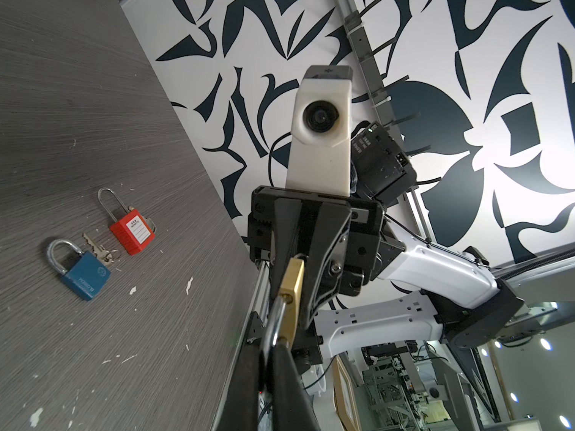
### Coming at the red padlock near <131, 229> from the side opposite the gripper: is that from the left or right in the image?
left

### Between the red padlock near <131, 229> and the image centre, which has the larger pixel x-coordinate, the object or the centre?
the centre

